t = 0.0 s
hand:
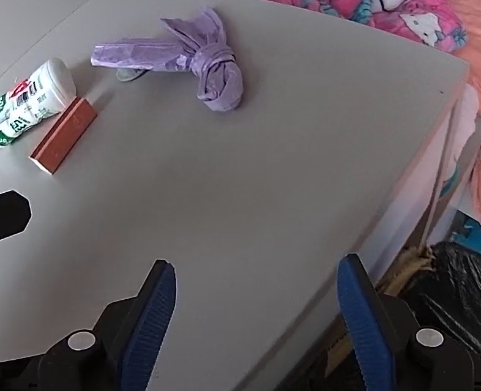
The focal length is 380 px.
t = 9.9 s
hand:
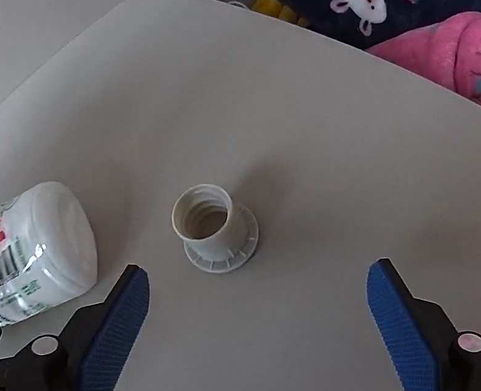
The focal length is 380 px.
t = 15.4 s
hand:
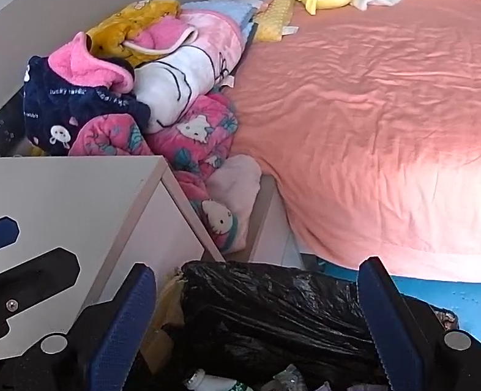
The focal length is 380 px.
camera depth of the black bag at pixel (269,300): 0.402 meters.
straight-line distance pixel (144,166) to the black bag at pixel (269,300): 0.212 meters.
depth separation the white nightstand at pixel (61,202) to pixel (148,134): 0.319 meters.
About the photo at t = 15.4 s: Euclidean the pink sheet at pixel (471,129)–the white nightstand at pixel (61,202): 0.776 meters.
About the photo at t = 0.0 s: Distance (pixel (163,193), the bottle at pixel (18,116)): 0.175 meters.
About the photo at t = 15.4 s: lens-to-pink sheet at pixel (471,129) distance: 0.686 meters.
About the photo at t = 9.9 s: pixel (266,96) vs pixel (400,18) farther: Pixel (400,18).
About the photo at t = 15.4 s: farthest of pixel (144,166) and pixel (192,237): Pixel (192,237).
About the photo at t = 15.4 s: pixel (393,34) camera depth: 1.007 meters.
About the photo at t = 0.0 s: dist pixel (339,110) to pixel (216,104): 0.077 meters.
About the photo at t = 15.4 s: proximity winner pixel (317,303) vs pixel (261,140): Pixel (317,303).
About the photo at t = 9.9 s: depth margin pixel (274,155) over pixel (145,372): 0.036 meters.
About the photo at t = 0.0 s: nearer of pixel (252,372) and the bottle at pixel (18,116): Pixel (252,372).
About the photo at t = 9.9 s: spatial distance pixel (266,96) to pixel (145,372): 0.147 meters.
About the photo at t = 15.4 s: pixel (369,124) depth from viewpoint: 0.787 meters.
